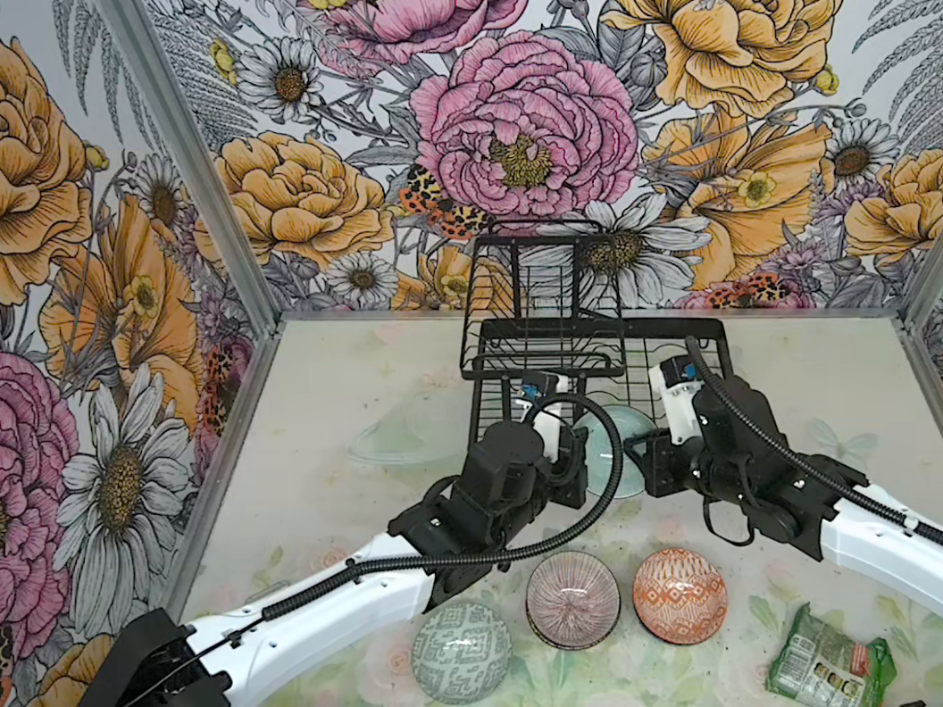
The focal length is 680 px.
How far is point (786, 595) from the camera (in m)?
0.906
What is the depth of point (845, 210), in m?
1.117
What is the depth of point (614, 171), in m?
1.057
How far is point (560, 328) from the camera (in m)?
0.950
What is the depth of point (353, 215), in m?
1.119
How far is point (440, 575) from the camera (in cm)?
56.8
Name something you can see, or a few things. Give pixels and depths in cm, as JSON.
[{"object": "green snack packet", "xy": [847, 679], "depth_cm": 80.1}]
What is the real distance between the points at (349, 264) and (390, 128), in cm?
28.5
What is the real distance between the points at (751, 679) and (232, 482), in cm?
78.0
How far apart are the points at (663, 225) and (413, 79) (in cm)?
44.7
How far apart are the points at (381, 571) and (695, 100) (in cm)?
77.6
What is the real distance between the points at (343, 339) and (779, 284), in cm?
79.8
